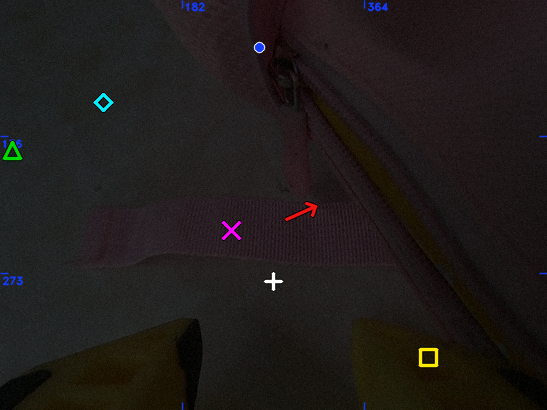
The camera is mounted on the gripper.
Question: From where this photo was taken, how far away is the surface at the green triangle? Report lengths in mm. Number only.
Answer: 164

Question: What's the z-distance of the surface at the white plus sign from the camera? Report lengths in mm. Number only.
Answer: 118

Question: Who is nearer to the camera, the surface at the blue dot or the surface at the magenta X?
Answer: surface at the blue dot

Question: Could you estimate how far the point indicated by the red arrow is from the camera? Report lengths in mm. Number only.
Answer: 129

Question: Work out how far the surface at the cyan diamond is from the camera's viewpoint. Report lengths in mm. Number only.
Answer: 172

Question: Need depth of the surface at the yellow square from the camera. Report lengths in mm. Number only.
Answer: 70

